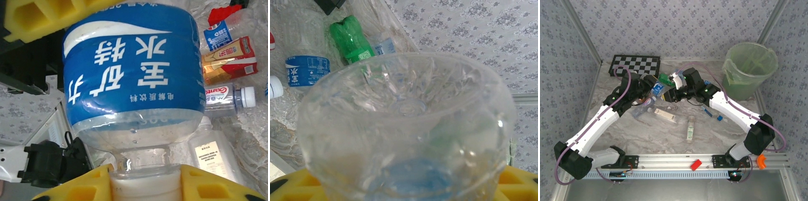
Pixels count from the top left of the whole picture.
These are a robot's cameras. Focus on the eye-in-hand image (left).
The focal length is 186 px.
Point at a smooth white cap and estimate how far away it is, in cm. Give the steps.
Pixel: (144, 200)
Edges: (112, 198), (181, 194)
Size in the image = √((181 - 112)² + (198 - 194)²) = 69 px
Physical size ≈ 2.9 cm
Distance = focal length · physical size / size in the image = 186 · 2.9 / 69 = 7.8 cm
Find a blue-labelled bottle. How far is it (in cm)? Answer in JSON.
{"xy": [135, 70], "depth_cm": 6.6}
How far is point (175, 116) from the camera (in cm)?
6.9
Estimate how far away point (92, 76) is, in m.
0.068
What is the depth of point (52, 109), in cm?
68.8
